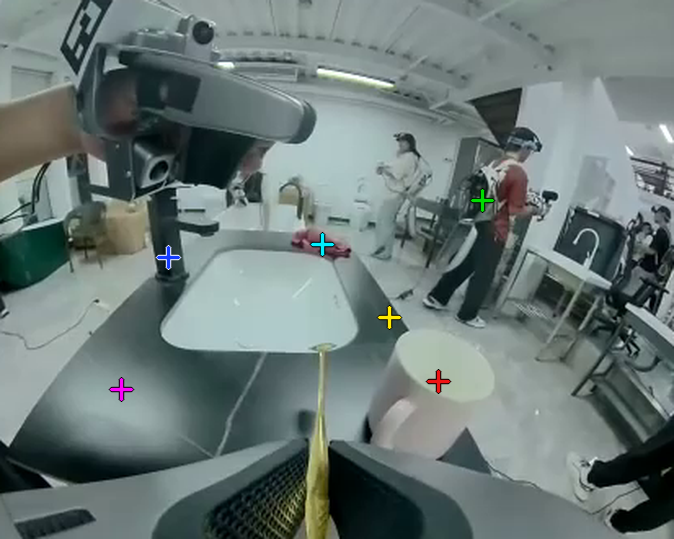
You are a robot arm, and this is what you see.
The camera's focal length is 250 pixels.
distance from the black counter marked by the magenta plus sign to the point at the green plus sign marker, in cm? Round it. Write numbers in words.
two hundred sixteen centimetres
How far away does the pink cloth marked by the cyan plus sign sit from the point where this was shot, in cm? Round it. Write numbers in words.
sixty-nine centimetres
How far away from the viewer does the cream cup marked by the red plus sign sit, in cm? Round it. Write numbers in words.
fifteen centimetres
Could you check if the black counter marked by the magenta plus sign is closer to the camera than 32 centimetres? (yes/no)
yes
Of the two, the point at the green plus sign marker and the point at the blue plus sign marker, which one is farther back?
the point at the green plus sign marker
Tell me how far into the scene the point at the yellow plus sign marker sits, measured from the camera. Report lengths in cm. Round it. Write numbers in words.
forty-one centimetres
